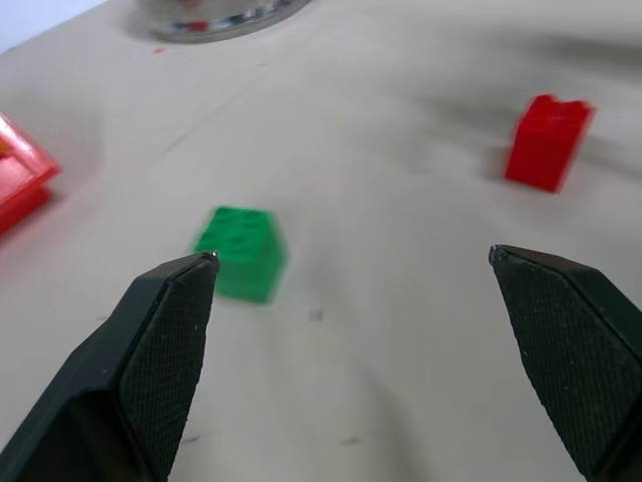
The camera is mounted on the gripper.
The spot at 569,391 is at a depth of 7.1 cm.
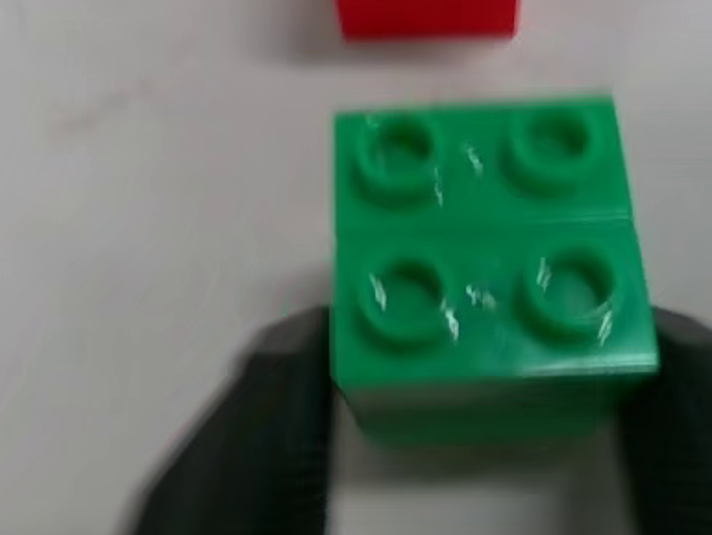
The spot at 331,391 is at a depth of 9.2 cm.
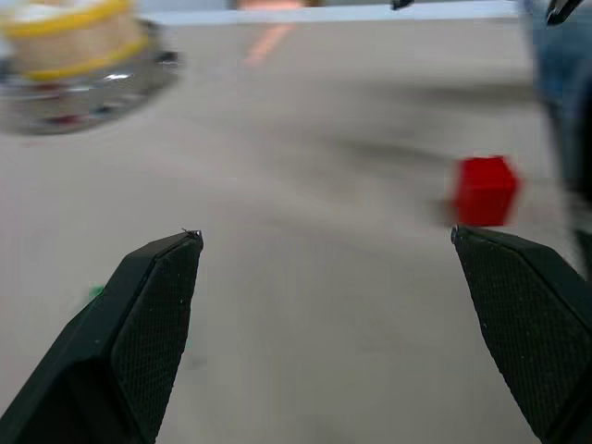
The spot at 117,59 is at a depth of 45.1 cm.
